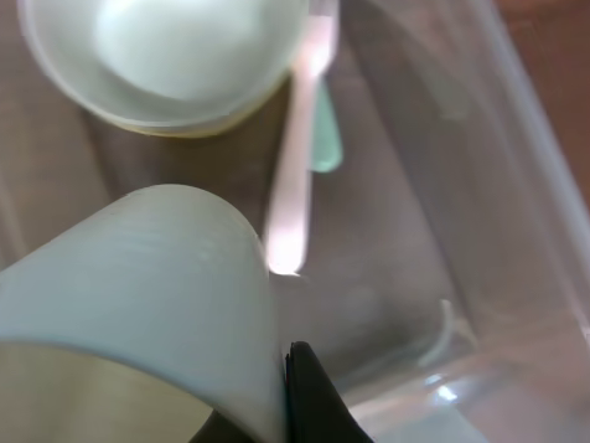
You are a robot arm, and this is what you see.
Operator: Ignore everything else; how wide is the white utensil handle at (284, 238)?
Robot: Just about 0.020 metres.
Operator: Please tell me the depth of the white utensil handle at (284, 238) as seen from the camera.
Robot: Roughly 0.217 metres.
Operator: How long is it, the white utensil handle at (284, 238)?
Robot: That's around 0.108 metres.
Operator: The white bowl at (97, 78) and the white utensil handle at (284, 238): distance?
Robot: I'd say 0.117 metres.
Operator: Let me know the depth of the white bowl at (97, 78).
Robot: 0.174 metres.
